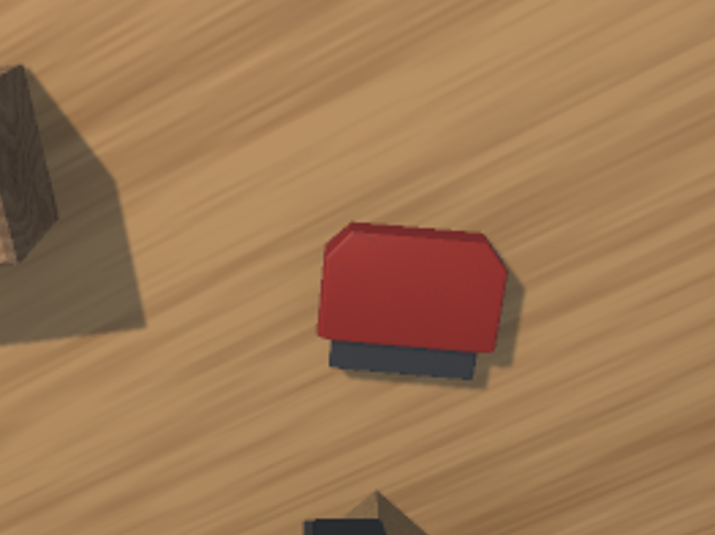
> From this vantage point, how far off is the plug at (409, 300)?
0.225 metres.
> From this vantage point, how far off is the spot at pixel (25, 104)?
0.211 metres.
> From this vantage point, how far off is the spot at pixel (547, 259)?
0.234 metres.
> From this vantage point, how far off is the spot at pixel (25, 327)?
0.236 metres.
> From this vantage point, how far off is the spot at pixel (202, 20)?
0.213 metres.
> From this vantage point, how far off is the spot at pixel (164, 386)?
0.242 metres.
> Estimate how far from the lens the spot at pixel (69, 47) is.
0.214 metres.
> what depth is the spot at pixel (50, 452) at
0.247 metres.
